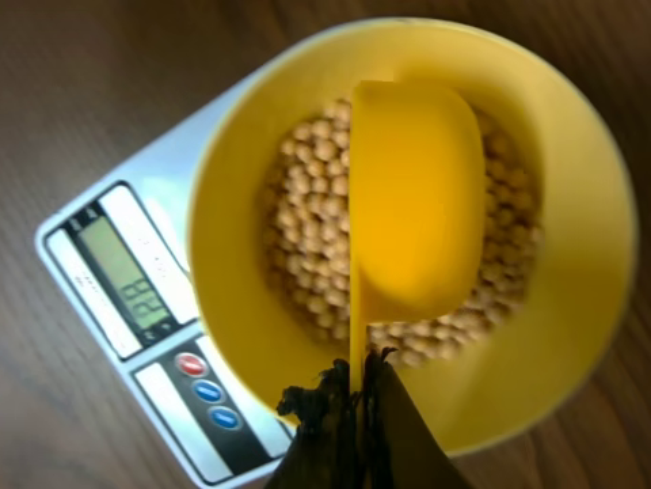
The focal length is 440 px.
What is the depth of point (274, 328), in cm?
15.1
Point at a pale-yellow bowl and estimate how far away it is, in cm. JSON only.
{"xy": [487, 393], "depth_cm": 14.0}
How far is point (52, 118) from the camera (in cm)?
20.5
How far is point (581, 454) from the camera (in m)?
0.21
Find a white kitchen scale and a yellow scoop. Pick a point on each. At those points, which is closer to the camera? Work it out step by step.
White kitchen scale: pixel (113, 238), depth ≈ 19.2 cm
Yellow scoop: pixel (418, 190), depth ≈ 9.3 cm
Depths: 9.3 < 19.2
Closer: yellow scoop
